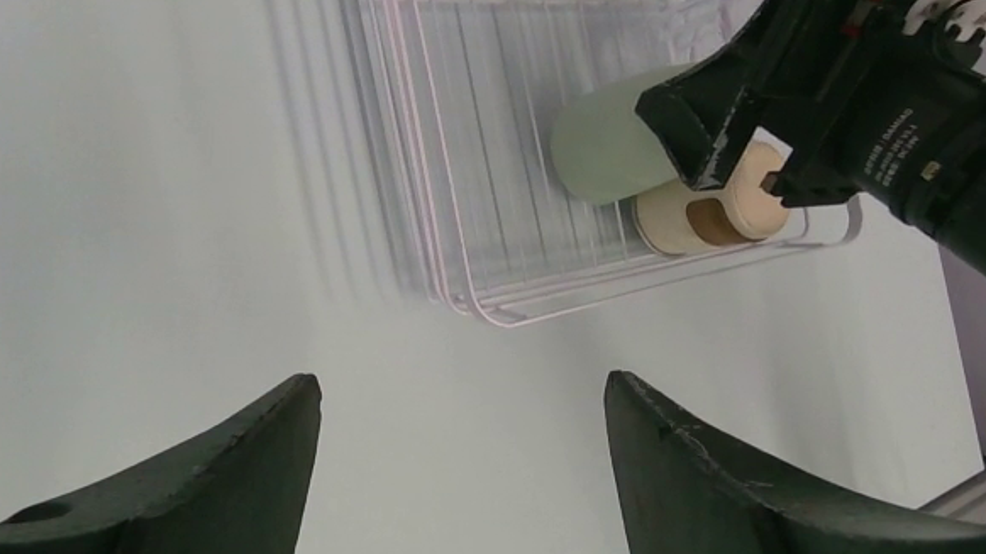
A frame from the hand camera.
**To get the beige cup at x=683, y=222 more centred, should the arm rotate the camera a bit left?
A: no
B: yes**
A

**Nudging the beige cup at x=683, y=222 sideways with fingers on its right side in the camera's view: away from the gripper or toward the gripper?
A: away from the gripper
B: toward the gripper**
B

